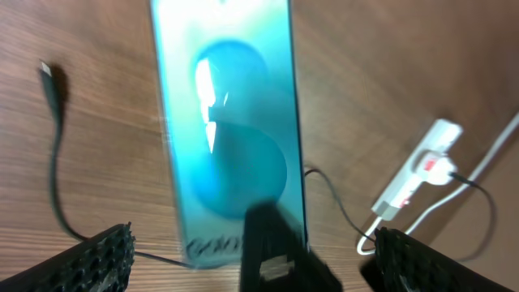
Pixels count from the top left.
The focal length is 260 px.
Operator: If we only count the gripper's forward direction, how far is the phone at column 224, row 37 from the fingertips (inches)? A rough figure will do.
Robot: 3
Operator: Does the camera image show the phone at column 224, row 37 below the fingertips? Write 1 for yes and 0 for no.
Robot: 0
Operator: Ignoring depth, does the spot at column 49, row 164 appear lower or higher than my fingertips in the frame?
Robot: higher
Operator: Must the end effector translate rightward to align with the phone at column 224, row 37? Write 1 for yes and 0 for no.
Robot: 0
